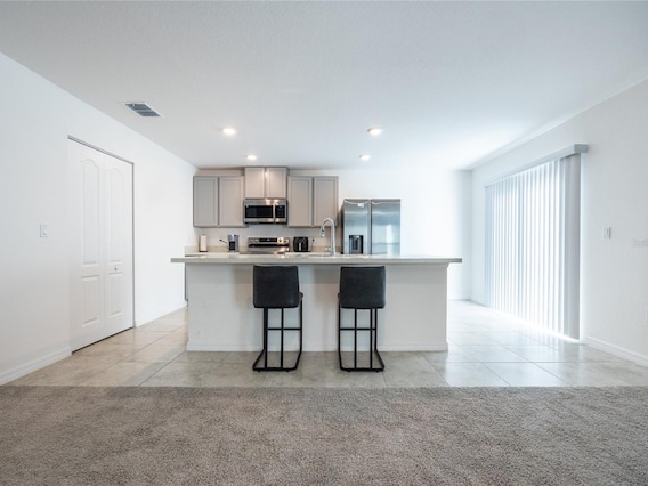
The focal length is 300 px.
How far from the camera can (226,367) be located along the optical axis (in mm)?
2594

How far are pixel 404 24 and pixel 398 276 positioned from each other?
2075 millimetres

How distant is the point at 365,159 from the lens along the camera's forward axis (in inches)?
203

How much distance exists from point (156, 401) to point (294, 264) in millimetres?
1525

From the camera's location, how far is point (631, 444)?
1731 millimetres

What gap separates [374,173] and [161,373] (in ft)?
15.8

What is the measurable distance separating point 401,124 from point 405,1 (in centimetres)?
192

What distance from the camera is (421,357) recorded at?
291 centimetres

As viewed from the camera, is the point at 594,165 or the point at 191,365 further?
the point at 594,165

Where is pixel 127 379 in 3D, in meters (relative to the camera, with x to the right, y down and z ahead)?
(-1.57, 1.09, 2.32)

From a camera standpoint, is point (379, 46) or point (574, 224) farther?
point (574, 224)

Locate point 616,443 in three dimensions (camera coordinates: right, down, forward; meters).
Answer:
(1.59, 1.09, 1.74)

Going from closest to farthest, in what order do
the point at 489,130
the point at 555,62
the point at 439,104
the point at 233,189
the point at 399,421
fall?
the point at 399,421, the point at 555,62, the point at 439,104, the point at 489,130, the point at 233,189

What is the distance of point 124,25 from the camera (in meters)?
1.88

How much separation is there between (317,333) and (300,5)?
8.65ft

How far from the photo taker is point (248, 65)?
2.34m

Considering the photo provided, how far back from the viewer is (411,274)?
10.1 ft

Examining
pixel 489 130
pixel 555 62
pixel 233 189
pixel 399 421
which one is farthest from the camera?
pixel 233 189

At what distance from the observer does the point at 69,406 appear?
191cm

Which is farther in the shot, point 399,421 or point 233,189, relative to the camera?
point 233,189

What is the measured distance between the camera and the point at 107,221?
10.8 feet

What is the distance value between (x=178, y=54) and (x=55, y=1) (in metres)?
0.70

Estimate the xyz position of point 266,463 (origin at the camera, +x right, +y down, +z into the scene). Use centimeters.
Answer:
(-29, 110, 150)
